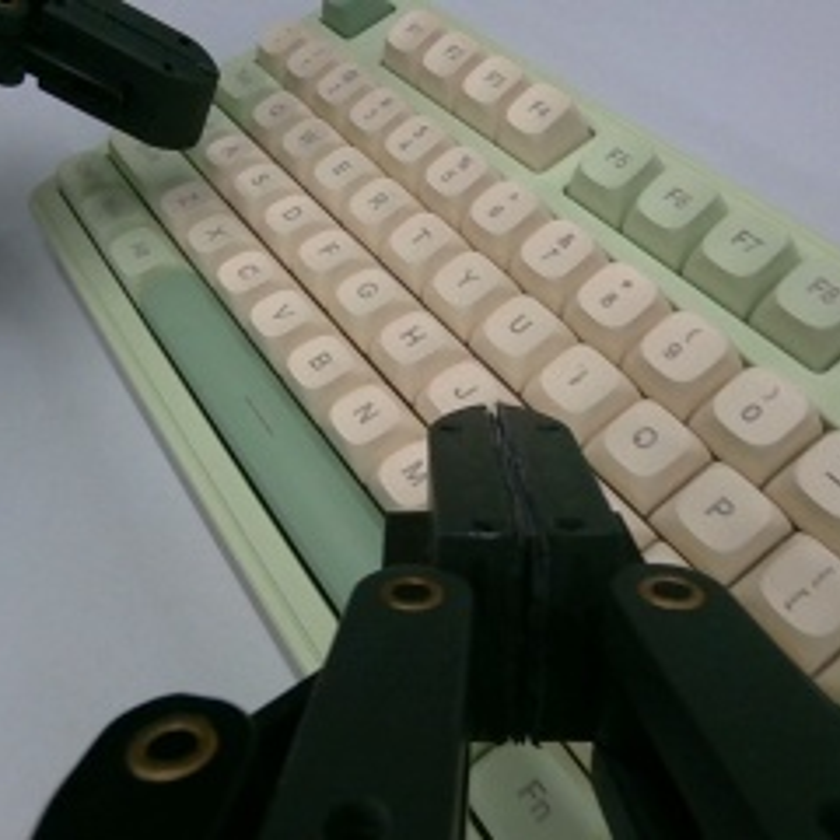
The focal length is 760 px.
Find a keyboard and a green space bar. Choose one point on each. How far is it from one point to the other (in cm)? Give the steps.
Keyboard: pixel (425, 243), depth ≈ 18.5 cm
Green space bar: pixel (320, 505), depth ≈ 15.4 cm
Difference in the image plane ≈ 6.4 cm
Depth difference = 18.5 - 15.4 = 3.1 cm
Straight-line distance = √(difference in the image plane² + depth difference²) = √(6.4² + 3.1²) = 7.1 cm
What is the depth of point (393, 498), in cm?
15.0
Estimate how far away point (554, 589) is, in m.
0.074
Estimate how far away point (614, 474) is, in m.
0.145
